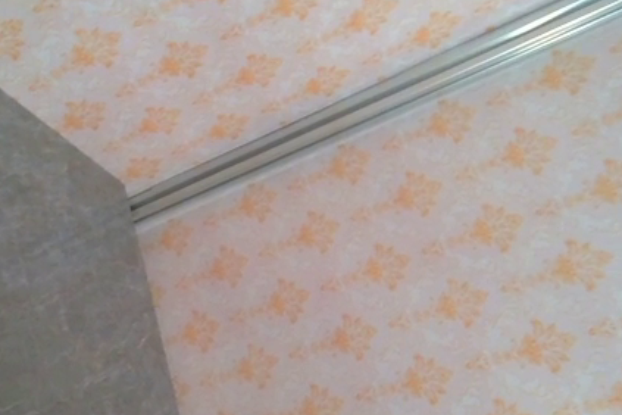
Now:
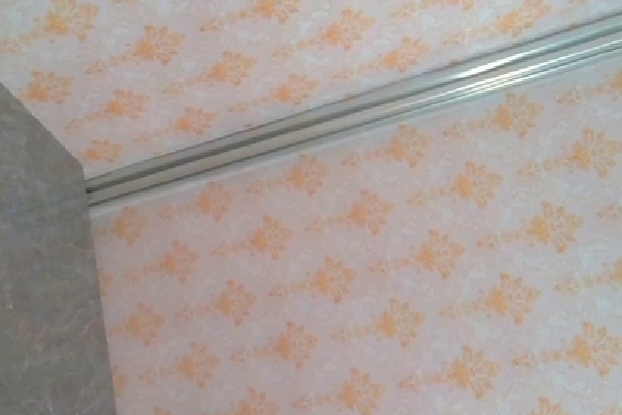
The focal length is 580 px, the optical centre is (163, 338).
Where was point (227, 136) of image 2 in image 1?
[262, 136]
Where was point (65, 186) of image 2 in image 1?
[109, 206]
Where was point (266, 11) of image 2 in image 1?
[285, 10]
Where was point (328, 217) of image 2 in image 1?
[374, 204]
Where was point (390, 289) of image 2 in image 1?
[446, 269]
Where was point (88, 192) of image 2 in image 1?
[133, 209]
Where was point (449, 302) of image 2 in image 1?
[511, 276]
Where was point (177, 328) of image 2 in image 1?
[232, 332]
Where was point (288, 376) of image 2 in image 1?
[349, 368]
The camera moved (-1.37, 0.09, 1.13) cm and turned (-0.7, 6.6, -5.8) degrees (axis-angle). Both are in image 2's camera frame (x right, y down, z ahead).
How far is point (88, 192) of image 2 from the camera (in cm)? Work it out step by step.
Same point in image 1: (133, 209)
Lens distortion: small
With the camera's turn undone = (133, 209) rotated by (0.7, -6.6, 5.8) degrees = (79, 194)
Disparity in x = 79 - 88 = -9 px, too small to triangulate
Depth by eye ≈ 80.5 cm
